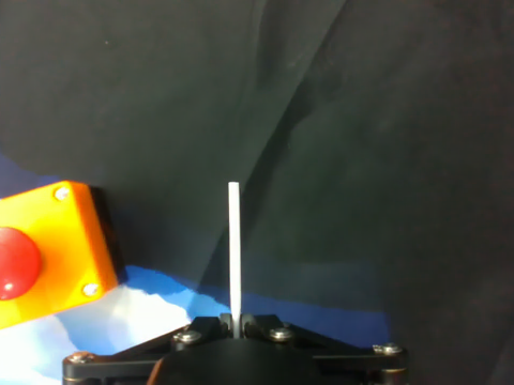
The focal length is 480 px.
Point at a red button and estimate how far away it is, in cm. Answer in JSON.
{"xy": [3, 255], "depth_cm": 25.6}
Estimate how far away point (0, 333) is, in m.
0.337
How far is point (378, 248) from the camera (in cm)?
33.9
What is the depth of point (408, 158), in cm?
34.2
